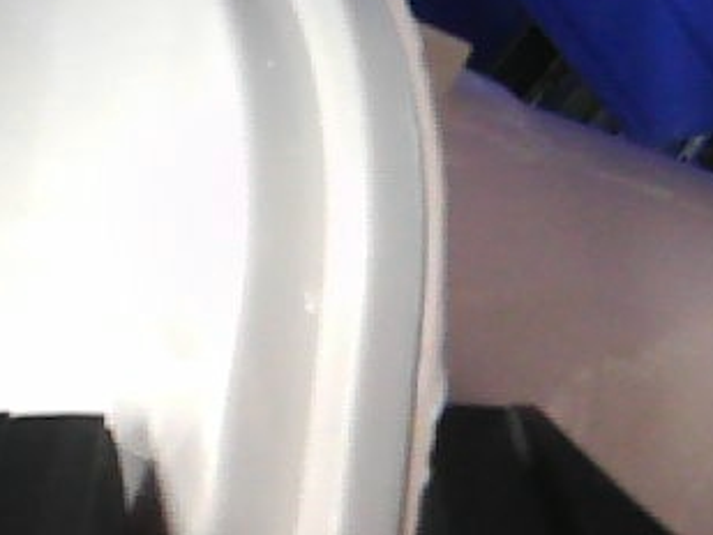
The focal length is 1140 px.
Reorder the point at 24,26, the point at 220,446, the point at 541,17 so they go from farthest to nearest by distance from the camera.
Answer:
the point at 541,17
the point at 24,26
the point at 220,446

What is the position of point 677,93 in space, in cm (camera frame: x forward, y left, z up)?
(71.3, -19.3, 10.6)

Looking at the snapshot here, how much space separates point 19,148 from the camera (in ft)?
0.514

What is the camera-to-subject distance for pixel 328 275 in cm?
11.1

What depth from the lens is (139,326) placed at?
12.3cm

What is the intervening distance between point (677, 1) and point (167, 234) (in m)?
0.599

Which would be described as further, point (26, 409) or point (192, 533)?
point (26, 409)

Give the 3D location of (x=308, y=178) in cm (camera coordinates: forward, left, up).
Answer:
(11.4, 0.5, 0.9)

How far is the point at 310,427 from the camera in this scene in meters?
0.109

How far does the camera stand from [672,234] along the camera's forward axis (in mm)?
170

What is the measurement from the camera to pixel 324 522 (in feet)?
0.351

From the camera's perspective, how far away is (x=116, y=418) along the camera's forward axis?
0.121m

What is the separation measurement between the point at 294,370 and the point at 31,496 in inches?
1.07

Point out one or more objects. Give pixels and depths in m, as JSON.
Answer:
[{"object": "white bin", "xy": [158, 201], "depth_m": 0.126}]

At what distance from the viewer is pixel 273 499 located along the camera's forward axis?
0.107m

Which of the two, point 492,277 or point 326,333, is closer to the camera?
point 326,333

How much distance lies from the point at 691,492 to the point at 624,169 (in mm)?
47

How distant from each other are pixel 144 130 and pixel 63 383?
0.031 m
